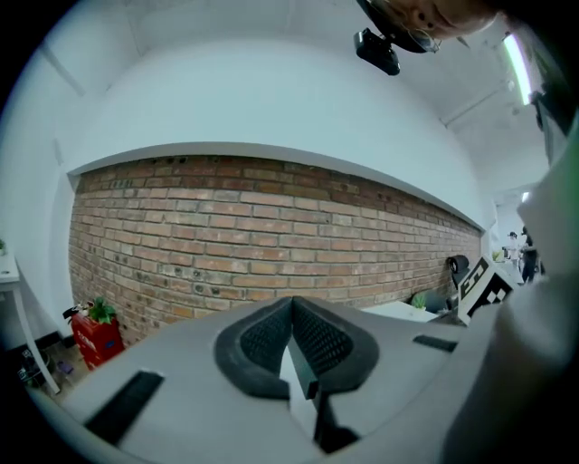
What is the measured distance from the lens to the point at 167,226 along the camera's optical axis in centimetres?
48.7

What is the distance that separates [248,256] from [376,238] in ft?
2.117

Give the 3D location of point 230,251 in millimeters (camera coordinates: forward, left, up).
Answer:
(528, 243, -82)

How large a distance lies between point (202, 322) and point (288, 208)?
0.547 metres

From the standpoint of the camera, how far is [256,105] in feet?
1.492

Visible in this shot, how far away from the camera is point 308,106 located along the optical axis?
19.68 inches

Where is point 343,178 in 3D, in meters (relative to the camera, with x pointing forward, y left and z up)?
(0.650, -0.275, 0.274)

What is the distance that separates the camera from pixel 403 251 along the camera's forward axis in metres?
0.687

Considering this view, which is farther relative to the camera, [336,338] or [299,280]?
[299,280]

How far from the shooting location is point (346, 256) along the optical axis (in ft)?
2.015

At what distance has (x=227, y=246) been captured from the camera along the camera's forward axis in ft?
1.731

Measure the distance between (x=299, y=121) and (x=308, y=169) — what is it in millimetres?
218

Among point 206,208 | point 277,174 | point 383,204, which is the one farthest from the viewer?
point 383,204

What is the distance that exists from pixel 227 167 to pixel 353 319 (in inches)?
26.59

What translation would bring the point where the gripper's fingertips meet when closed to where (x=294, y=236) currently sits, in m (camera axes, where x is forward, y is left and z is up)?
(0.471, -0.012, 0.034)

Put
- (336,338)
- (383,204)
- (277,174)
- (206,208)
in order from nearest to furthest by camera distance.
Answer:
(336,338)
(206,208)
(277,174)
(383,204)

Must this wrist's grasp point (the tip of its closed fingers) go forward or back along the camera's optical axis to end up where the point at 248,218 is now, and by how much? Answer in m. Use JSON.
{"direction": "forward", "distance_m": 0.443}

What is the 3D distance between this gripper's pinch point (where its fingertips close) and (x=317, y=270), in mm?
503

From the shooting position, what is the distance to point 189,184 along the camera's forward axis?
0.519 m

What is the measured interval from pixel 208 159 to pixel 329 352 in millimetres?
746

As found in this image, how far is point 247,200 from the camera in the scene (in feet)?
1.834

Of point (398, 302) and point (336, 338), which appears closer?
point (336, 338)

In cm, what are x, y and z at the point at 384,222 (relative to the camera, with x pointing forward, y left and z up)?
(67.6, -53.3, 5.0)

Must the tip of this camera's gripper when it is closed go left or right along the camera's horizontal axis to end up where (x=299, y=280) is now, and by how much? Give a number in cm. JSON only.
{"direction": "right", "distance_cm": 3.5}

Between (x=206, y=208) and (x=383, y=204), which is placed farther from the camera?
(x=383, y=204)

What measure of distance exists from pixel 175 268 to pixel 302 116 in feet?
2.802

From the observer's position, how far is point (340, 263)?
60.6 centimetres
